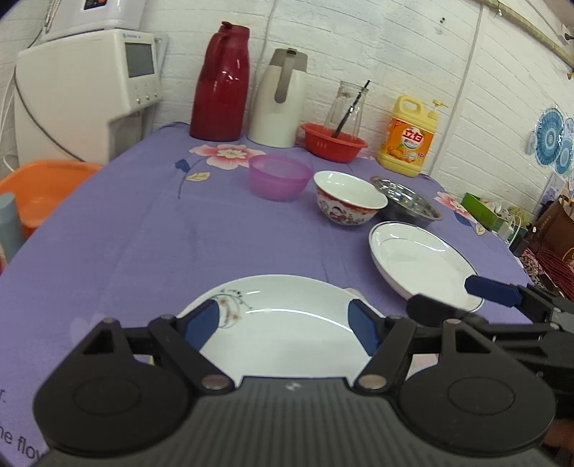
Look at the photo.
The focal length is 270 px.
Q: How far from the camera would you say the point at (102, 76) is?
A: about 405 millimetres
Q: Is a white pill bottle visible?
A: no
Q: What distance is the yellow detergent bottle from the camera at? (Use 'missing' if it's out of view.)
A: about 703 millimetres
